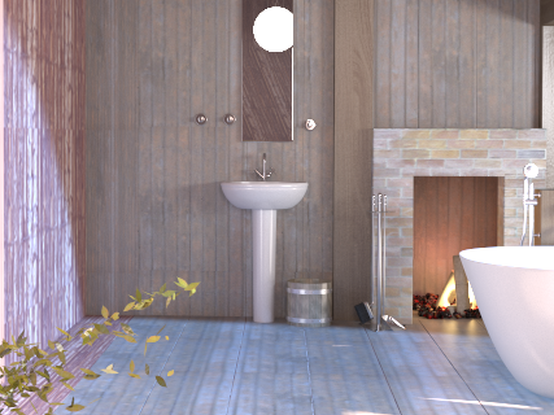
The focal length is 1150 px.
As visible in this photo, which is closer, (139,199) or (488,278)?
(488,278)

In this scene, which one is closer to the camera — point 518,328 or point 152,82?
point 518,328

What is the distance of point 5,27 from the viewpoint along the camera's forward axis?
18.8 feet

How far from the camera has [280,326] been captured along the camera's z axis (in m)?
7.62

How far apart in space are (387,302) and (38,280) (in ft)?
8.05

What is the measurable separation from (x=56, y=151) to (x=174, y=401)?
2.18 metres

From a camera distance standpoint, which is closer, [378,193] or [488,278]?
[488,278]

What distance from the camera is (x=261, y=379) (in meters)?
5.95

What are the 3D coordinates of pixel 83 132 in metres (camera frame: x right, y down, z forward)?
(-1.33, -0.51, 7.84)

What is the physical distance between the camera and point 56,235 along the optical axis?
6.99 metres

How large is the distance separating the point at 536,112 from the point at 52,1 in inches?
131

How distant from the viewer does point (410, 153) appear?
25.3ft

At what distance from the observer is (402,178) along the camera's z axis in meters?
7.72

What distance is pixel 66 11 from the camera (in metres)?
7.23

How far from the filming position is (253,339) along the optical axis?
7.12 m

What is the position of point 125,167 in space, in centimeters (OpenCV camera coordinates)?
(-106, -27, 794)

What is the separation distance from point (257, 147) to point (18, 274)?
2371 mm

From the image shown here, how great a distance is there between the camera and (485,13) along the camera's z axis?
7864 mm

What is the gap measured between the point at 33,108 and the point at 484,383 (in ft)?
9.28

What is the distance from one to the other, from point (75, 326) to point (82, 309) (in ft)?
1.13

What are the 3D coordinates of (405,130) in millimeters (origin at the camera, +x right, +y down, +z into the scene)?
(843, -513, 7710)
